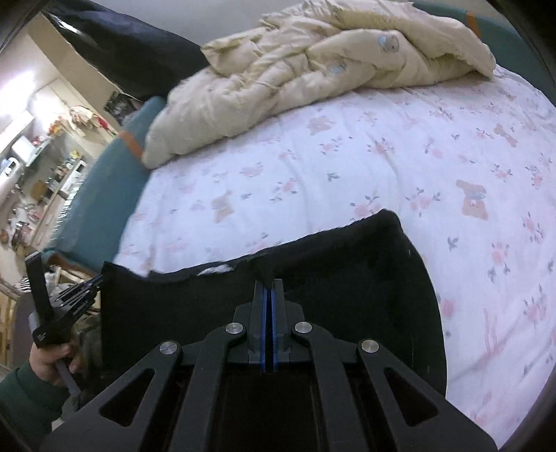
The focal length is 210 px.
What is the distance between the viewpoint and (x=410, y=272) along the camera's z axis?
0.575 feet

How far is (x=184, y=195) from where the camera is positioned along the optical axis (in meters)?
0.47

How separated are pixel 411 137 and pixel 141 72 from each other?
3.625 feet

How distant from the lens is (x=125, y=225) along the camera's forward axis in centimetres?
50.5

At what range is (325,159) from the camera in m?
0.33

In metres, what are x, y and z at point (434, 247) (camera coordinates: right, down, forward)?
(0.186, 0.019, 0.190)

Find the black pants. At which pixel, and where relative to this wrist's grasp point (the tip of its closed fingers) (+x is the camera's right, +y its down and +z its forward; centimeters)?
(348, 278), offset (7.9, 1.3, 7.8)

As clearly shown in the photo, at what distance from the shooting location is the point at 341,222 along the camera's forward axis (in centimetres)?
26.3

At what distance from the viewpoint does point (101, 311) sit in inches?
9.73

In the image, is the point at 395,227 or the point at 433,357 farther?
the point at 395,227

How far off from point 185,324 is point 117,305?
0.13 meters

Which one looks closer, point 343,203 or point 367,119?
point 343,203

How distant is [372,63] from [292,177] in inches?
13.41

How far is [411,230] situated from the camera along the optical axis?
0.698 feet

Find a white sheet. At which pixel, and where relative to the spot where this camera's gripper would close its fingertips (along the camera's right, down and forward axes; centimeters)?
(348,167), offset (11.7, -13.4, 17.3)

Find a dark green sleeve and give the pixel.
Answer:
(28,400)

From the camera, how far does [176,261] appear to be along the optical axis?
36.5 cm

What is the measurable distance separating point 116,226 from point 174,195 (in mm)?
196

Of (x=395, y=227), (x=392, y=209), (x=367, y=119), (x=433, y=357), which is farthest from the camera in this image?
(x=367, y=119)

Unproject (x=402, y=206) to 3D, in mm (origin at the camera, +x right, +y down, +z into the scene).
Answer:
(166, -32, 233)
